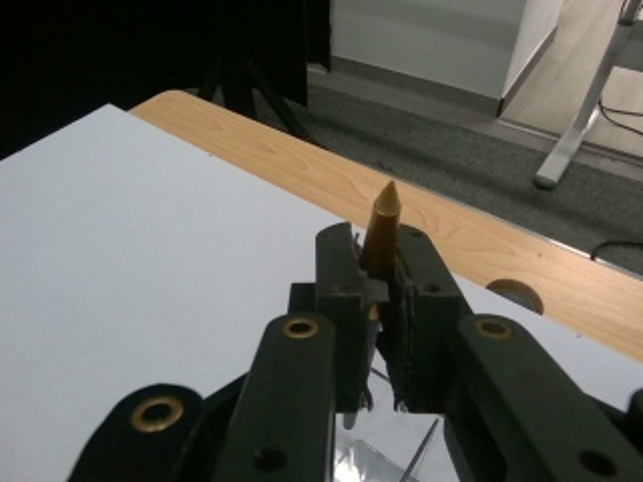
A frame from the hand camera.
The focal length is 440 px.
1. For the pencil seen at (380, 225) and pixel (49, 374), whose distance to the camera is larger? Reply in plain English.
Between pixel (49, 374) and the pencil seen at (380, 225), the one that lies farther from the camera is pixel (49, 374).
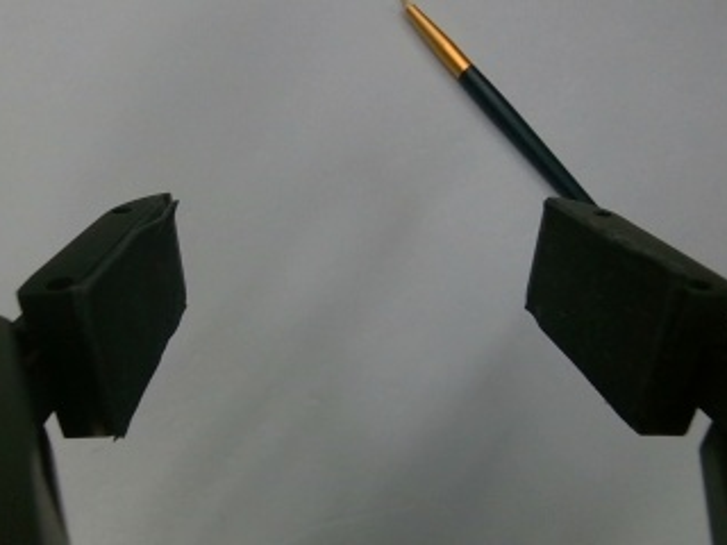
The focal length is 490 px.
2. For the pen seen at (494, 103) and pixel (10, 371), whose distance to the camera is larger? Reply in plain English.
Between pixel (10, 371) and the pen seen at (494, 103), the one that lies farther from the camera is the pen seen at (494, 103).
